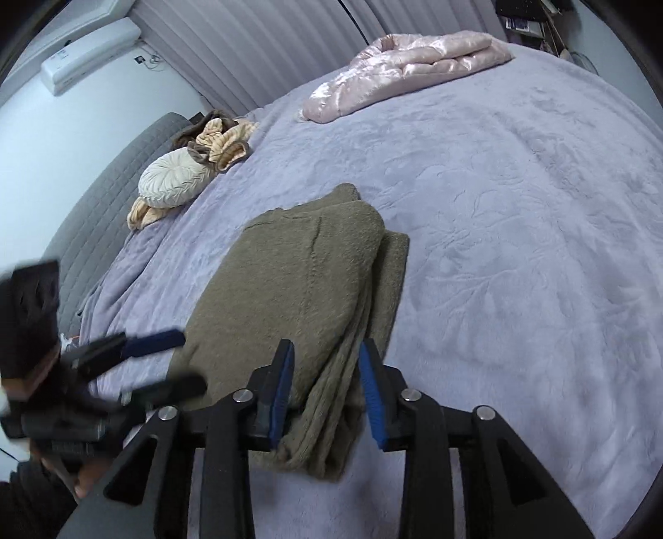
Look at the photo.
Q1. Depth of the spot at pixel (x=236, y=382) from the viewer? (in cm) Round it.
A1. Roughly 18 centimetres from the viewpoint.

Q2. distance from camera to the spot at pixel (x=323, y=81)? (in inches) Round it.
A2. 37 inches, roughly.

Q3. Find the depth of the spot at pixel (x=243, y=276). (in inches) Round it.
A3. Somewhere near 10 inches.

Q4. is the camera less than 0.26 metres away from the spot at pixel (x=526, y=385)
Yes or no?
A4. yes

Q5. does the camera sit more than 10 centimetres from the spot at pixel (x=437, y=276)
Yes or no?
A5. yes

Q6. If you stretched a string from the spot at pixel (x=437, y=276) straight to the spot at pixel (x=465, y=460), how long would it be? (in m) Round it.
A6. Somewhere around 0.15 metres.

